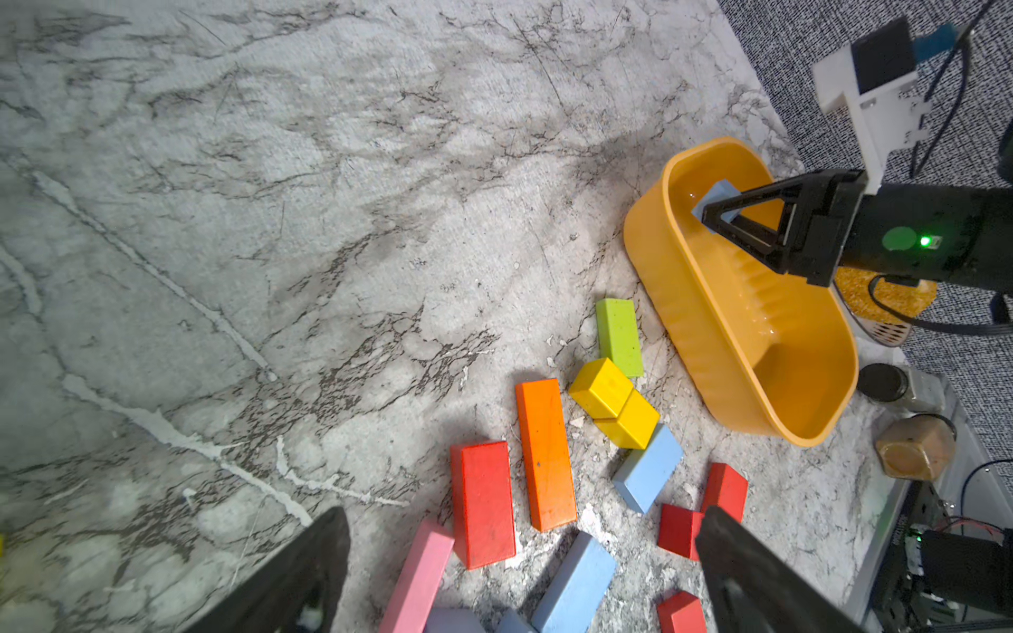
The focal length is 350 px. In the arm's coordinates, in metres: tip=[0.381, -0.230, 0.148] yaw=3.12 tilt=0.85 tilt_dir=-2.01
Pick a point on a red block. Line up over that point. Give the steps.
Red block: pixel (481, 504)
Going straight down, the gripper lands at: (423, 474)
Offset right in the image ≈ 0.026 m
Offset up in the image ≈ -0.012 m
Image right, in the arm's axes = (cos(yaw), sin(yaw)) = (cos(3.12), sin(3.12)) = (-1.000, 0.022)
Image up, in the arm's axes = (-sin(yaw), cos(yaw)) = (-0.022, -1.000)
Move = offset right * image right + offset up * image up = 0.026 * (-1.000, 0.022) + (-0.012) * (-0.022, -1.000) = (-0.026, 0.013) m
Target = tip + move = (0.381, -0.230) + (-0.026, 0.013) = (0.355, -0.217) m
Distance to move = sqrt((-0.026)^2 + 0.013^2) = 0.029 m
Lined up to begin with (within 0.02 m)? 0.029 >= 0.02, so no
